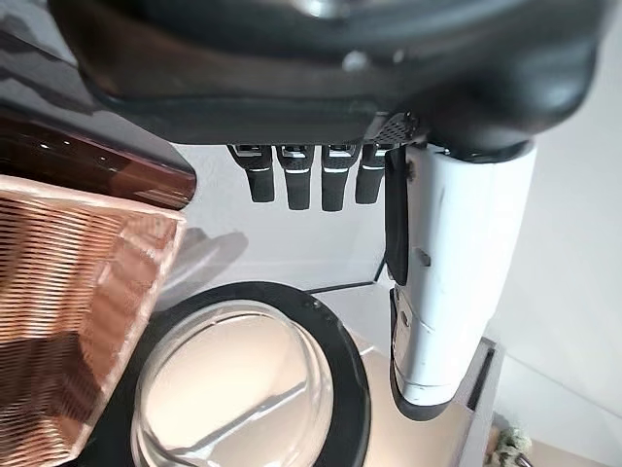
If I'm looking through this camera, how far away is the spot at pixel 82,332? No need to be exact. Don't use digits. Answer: Three hundred eighty-two millimetres.
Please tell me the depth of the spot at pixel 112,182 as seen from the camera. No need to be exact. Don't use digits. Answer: Three hundred twenty-three millimetres.
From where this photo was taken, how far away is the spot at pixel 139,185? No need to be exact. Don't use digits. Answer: Three hundred forty millimetres.
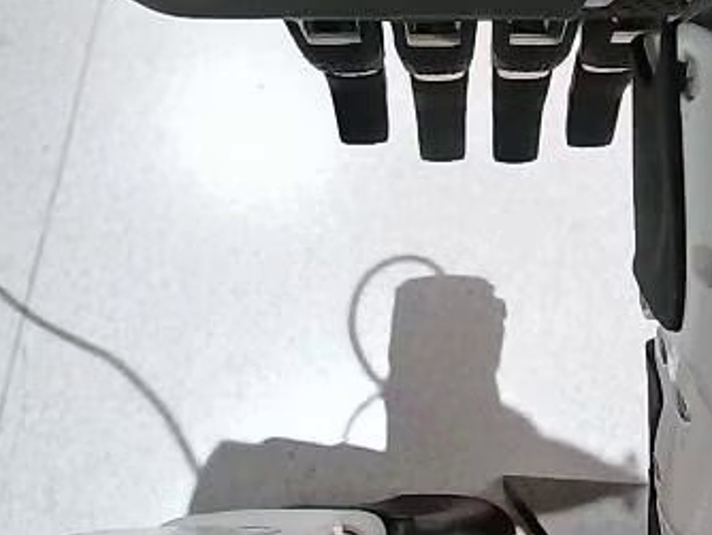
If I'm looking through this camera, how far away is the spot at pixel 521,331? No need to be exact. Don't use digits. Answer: Five hundred eighty-six millimetres.
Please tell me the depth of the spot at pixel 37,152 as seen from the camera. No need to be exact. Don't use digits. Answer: Six hundred sixty-three millimetres.
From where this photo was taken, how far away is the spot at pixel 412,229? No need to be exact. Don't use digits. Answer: Six hundred twenty millimetres.
